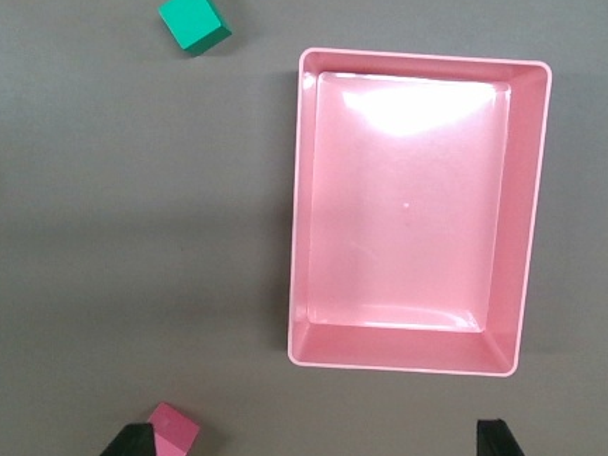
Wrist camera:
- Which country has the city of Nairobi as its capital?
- Kenya
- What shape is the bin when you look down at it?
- Rectangular with rounded corners
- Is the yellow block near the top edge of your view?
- The block near the top edge is green, not yellow.
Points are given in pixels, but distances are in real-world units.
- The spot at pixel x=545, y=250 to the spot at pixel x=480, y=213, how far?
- 91 millimetres
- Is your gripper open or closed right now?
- My gripper is open, with its two dark fingers spread wide apart.
